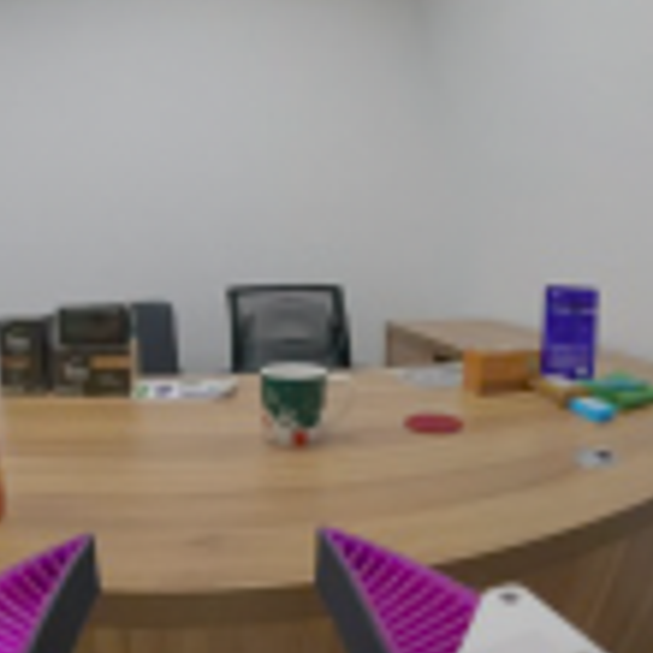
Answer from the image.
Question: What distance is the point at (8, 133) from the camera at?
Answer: 173.4 cm

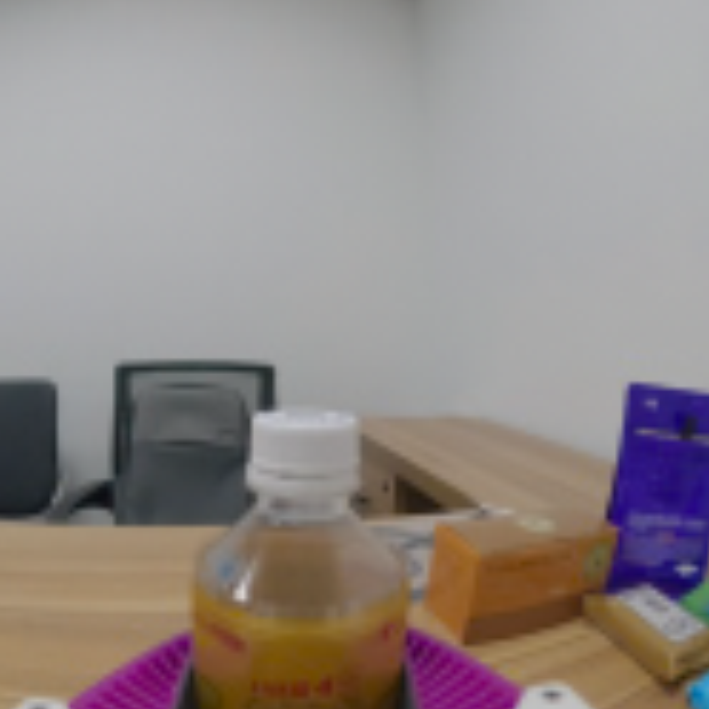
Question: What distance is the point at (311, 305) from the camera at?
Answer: 160.5 cm

